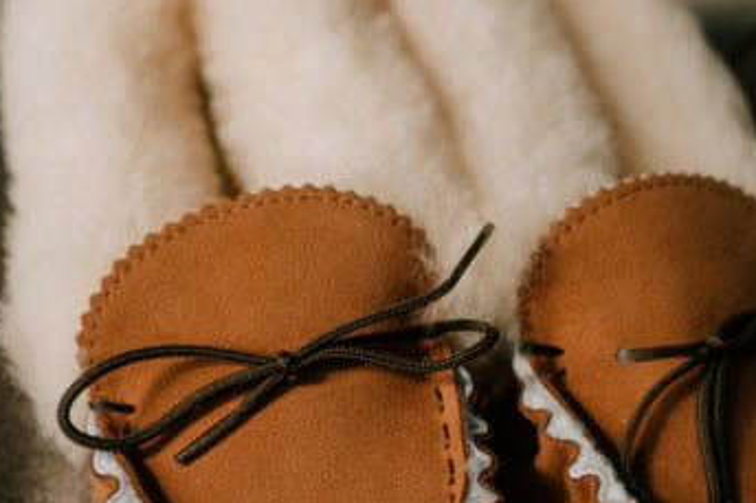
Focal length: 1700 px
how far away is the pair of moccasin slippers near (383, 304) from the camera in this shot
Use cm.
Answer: 40.4 centimeters.
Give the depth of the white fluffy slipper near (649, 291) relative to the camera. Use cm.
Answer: 41.5 centimeters.
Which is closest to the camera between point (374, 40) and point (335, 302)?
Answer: Point (335, 302).
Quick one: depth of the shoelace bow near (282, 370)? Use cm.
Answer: 38.8 centimeters.
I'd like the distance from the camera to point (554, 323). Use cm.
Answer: 41.8 centimeters.
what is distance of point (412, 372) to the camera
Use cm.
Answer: 39.9 centimeters.
